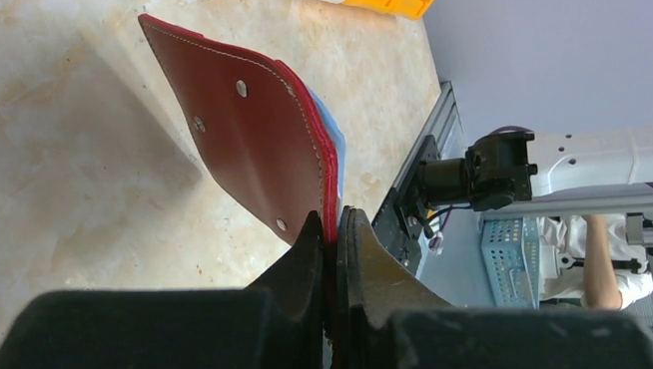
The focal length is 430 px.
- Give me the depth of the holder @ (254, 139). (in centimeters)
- 16.9cm
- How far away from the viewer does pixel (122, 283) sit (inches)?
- 8.6in
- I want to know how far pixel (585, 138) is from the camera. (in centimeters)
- 48.2cm
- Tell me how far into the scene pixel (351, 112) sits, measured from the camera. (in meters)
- 0.453m
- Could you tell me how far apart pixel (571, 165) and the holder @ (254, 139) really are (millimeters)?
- 440mm
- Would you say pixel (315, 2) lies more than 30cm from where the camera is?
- yes
